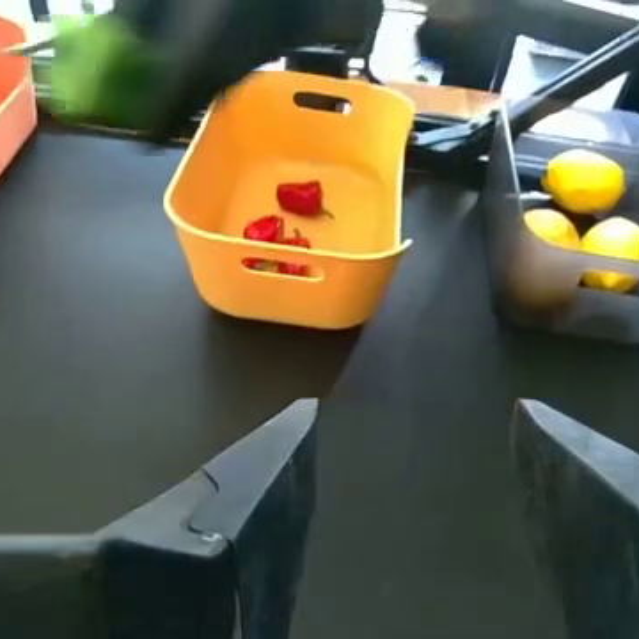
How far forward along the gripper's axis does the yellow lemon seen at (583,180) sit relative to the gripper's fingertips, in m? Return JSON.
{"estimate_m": 0.379}

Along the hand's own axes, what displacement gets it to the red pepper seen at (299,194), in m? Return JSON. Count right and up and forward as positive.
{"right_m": -0.065, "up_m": 0.000, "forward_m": 0.345}

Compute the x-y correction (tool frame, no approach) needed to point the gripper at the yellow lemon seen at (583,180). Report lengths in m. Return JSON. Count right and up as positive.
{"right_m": 0.161, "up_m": 0.008}

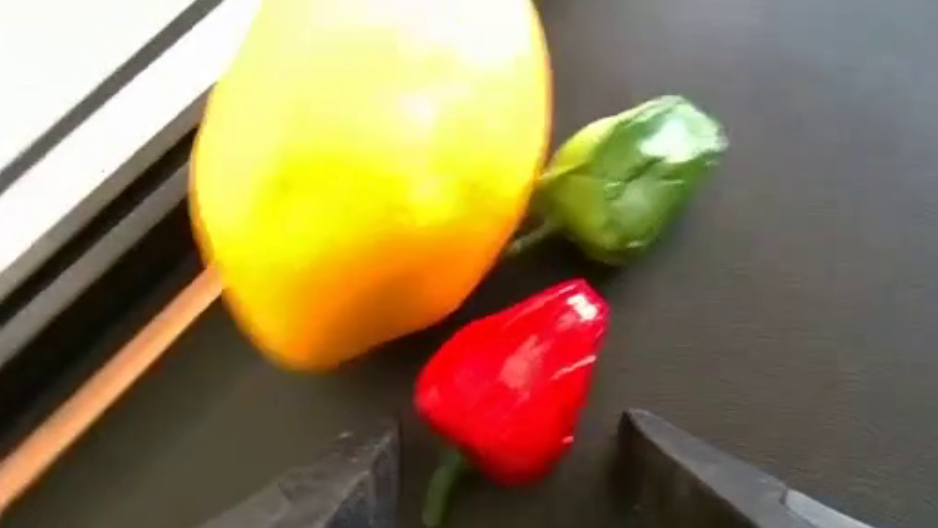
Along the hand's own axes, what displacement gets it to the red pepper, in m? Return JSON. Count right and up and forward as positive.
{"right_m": -0.003, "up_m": 0.015, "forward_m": -0.008}

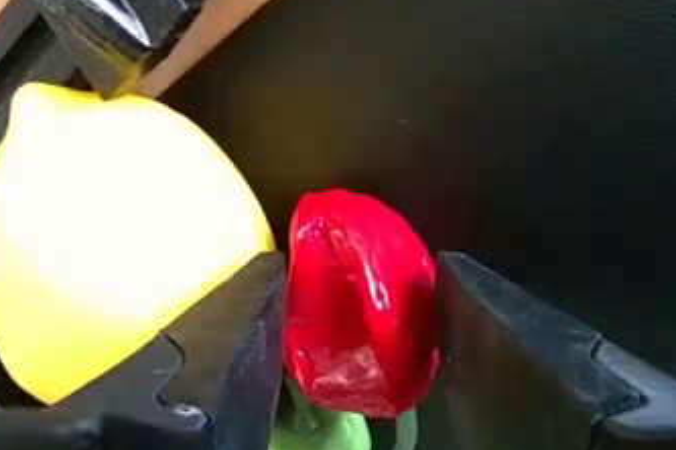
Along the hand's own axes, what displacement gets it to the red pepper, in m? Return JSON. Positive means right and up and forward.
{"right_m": -0.001, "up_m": -0.004, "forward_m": -0.003}

